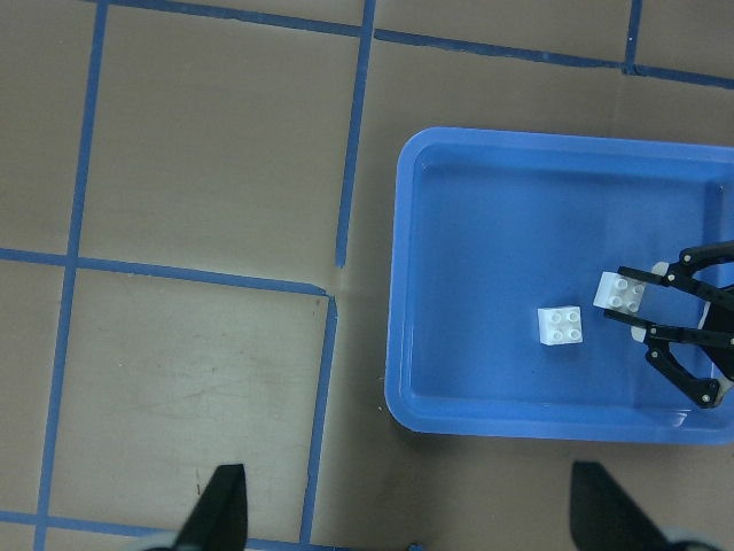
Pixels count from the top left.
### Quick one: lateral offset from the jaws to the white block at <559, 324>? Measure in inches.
6.0 in to the right

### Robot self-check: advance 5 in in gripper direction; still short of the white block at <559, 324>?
yes

